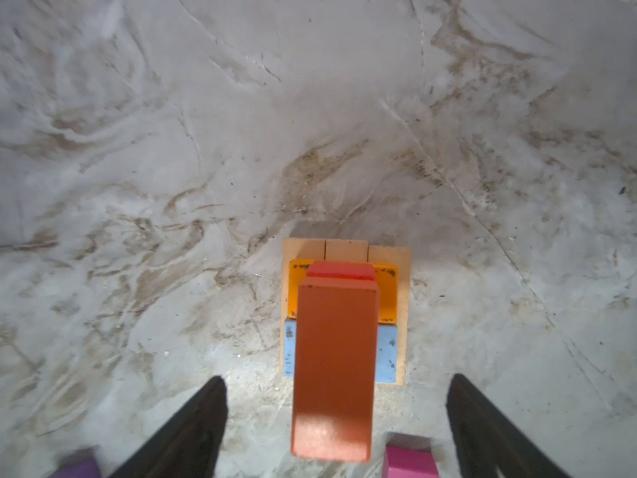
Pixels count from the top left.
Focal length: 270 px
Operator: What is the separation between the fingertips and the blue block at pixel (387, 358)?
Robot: About 5.4 centimeters straight-line.
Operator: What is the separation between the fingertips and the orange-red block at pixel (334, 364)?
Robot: About 0.9 centimeters straight-line.
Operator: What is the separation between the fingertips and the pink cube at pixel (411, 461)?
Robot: About 11.3 centimeters straight-line.
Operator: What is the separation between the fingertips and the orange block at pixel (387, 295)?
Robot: About 5.7 centimeters straight-line.
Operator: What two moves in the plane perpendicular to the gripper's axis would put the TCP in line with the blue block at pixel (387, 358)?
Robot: Move the gripper 2.7 centimeters to the right and 2.9 centimeters down.
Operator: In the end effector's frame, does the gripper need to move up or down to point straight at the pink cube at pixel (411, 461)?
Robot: To aim directly at the pink cube at pixel (411, 461), the end effector must shift, in its own frame, down.
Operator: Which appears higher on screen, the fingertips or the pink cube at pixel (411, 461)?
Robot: In the picture, the fingertips appear higher than the pink cube at pixel (411, 461).
